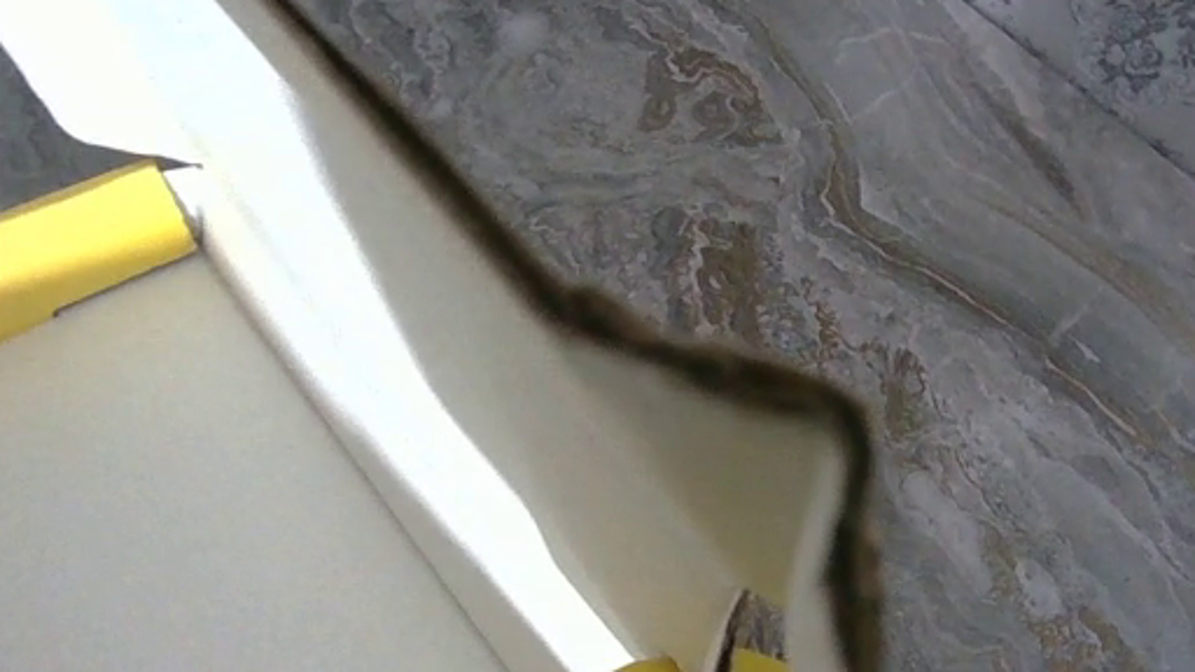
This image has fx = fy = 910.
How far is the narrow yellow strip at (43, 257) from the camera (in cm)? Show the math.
Real size ≈ 2.6 cm
Edges: (21, 207), (63, 304)
Size in pixels = √((63 - 21)² + (304 - 207)²) = 106 px
Distance from the camera = focal length × real size / size in pixels = 910 × 2.6 / 106 = 22.3 cm
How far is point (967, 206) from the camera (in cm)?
32.6
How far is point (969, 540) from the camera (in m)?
0.263
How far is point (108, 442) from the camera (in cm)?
21.8
